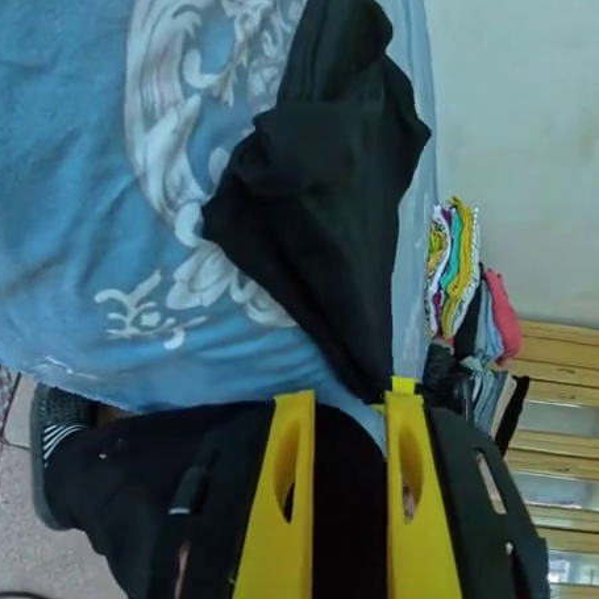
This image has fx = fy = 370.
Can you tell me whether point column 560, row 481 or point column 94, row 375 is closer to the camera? Point column 94, row 375.
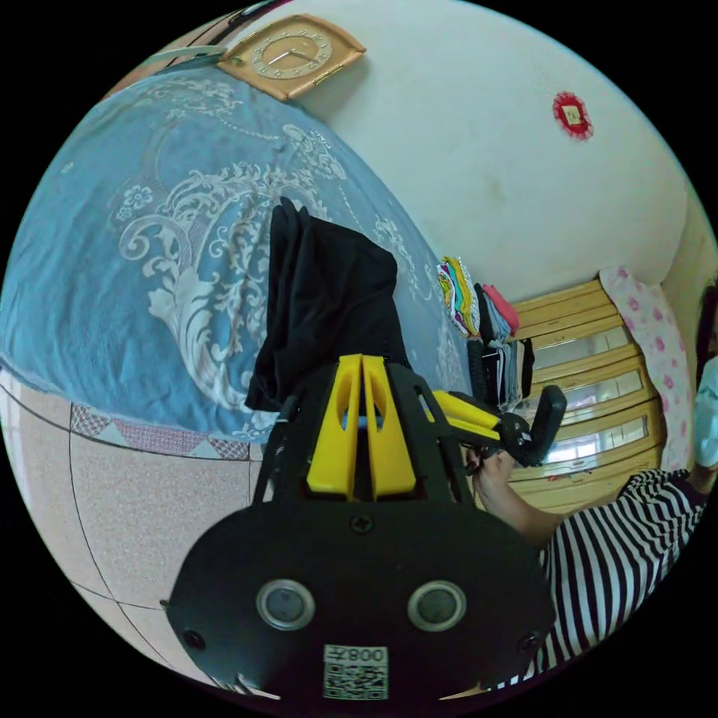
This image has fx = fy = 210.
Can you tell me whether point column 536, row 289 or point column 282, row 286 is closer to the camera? Point column 282, row 286.
